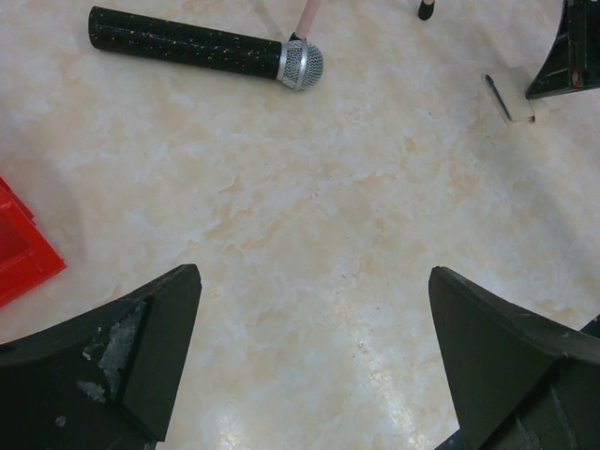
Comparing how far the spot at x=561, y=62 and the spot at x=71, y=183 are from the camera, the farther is the spot at x=561, y=62.
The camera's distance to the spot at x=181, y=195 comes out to 38.7 centimeters.
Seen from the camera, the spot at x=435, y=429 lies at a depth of 37.0 centimeters.
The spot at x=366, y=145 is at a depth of 45.6 centimeters.
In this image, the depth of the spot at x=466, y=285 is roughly 11.7 centimeters.
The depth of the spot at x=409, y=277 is 41.5 centimeters.
